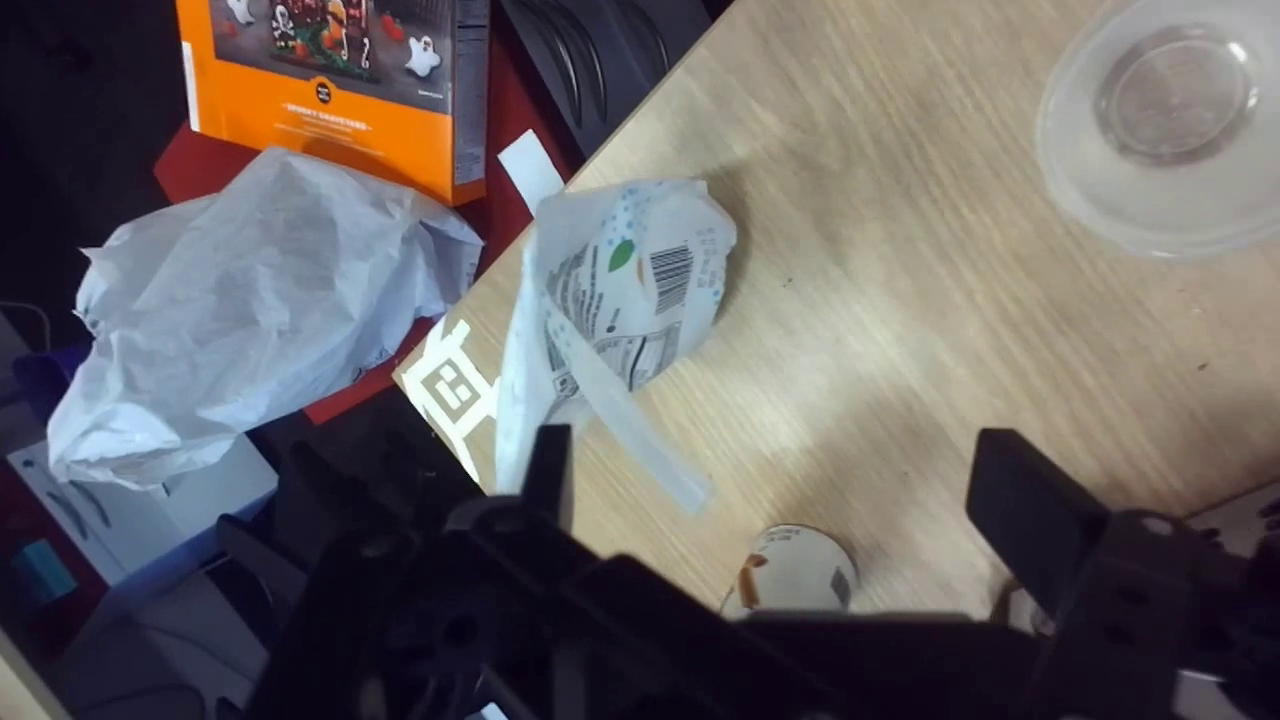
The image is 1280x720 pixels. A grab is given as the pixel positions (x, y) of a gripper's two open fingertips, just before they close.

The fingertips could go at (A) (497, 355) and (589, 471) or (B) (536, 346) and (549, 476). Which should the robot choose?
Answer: A

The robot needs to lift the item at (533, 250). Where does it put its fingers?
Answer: [[498, 299], [616, 447]]

